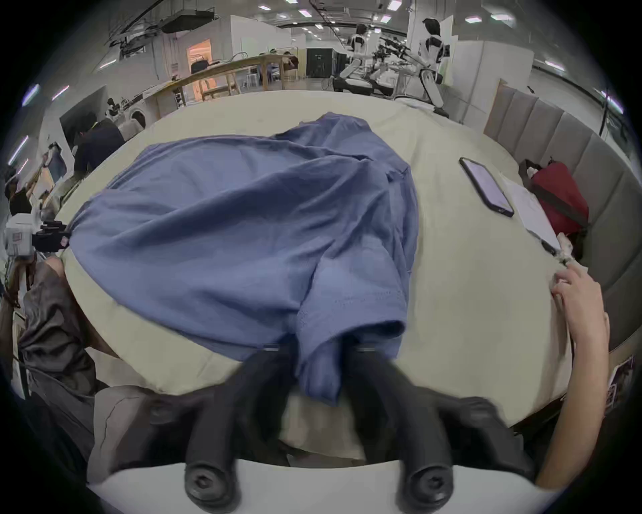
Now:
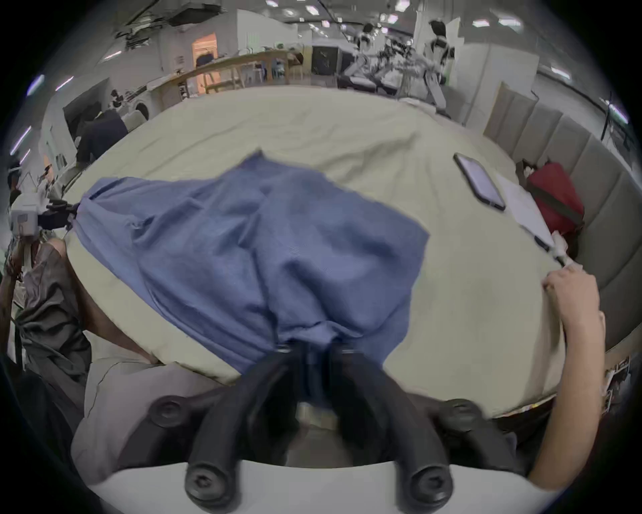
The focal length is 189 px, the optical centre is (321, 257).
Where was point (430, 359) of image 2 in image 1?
[447, 381]
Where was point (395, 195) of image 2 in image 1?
hidden
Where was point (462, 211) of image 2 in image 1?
[472, 221]
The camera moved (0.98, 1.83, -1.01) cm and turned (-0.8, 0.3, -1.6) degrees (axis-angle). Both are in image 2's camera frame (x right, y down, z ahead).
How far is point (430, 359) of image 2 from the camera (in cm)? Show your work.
Match in image 1: (447, 381)
Lens distortion: too large to triangulate
Depth by eye ≈ 11.3 cm
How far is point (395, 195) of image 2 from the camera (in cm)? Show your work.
Match in image 1: hidden, so can't triangulate
Depth by eye ≈ 20.9 cm
